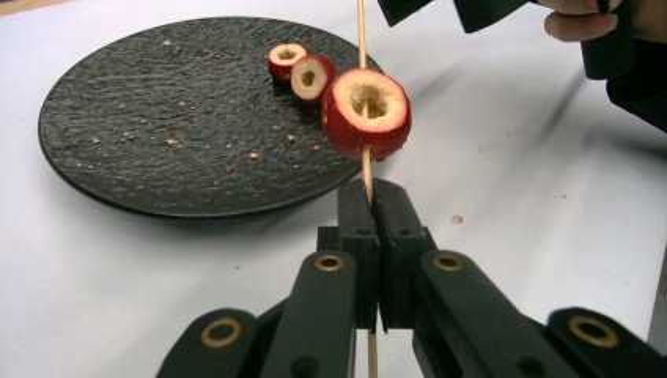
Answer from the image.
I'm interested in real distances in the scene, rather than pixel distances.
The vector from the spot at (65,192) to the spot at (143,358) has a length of eleven centimetres.
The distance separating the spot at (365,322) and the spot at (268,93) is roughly twenty centimetres.
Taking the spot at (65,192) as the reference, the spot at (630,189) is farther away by three centimetres.
